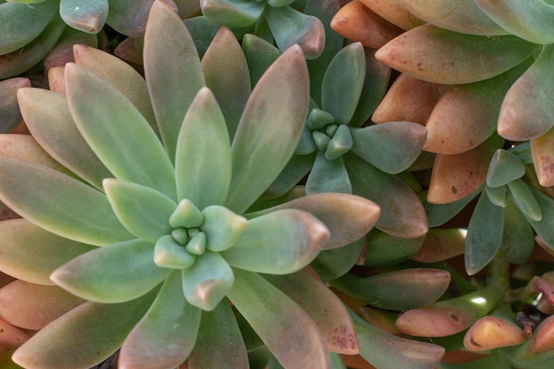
(1) What's the as-the-crow-flies distance from the blue-green leaf near (117, 131) to the leaf with red speckles near (453, 54)? Round it.
Solution: Looks like 3 in.
(2) Does a 1 in opening suffice to grasp the blue-green leaf near (117, 131) across its width?
Solution: yes
(3) What distance separates the blue-green leaf near (117, 131) from the camera? Round it.
Solution: It's about 9 in away.
